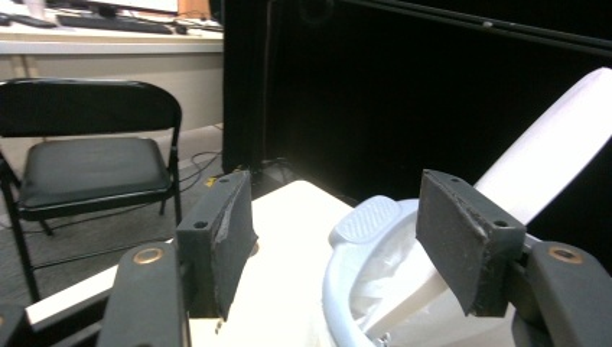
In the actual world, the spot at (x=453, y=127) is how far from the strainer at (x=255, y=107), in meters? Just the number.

No strainer in this image

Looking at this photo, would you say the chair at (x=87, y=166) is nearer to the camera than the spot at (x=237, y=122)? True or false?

True

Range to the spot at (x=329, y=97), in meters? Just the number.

1.45

